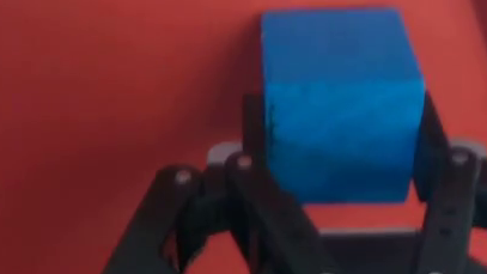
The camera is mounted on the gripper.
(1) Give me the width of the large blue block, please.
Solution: ~4.5 centimetres
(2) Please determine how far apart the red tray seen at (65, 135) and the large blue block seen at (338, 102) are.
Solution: ~12.4 centimetres
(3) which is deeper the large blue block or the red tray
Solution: the red tray
